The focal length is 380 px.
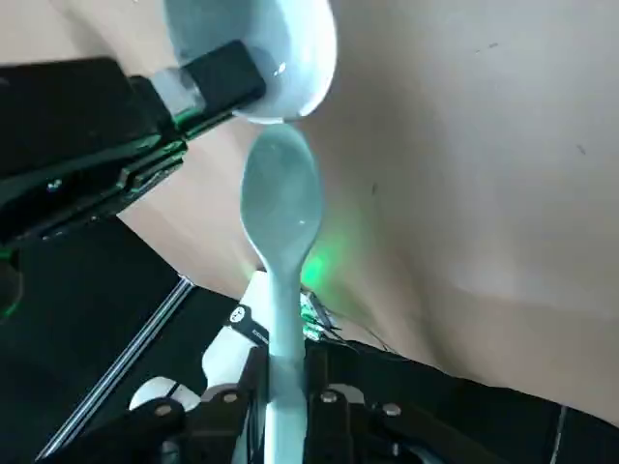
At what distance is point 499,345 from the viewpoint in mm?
557

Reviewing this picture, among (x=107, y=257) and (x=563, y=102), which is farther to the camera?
(x=107, y=257)

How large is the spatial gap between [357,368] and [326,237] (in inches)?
16.70

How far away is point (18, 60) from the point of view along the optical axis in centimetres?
66.5

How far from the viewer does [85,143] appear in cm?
15.7

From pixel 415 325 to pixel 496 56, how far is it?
494 millimetres

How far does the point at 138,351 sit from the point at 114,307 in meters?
0.171

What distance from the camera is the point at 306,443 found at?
0.273 feet

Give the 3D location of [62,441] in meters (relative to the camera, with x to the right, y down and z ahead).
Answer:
(-0.800, 0.669, 1.198)

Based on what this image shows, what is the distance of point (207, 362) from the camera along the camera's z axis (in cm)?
71.9

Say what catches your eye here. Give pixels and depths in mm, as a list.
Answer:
- rounded scoop [280,203]: 150 mm

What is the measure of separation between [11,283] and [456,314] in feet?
1.717

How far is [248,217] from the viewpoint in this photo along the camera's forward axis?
0.492ft

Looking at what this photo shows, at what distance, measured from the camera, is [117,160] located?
19.2cm

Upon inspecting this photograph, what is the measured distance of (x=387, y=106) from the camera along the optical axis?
0.336 m

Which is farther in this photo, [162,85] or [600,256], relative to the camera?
[600,256]

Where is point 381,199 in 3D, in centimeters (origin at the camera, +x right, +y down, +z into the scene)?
(8.3, -4.0, 43.9)

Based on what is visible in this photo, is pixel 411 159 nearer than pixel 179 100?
No
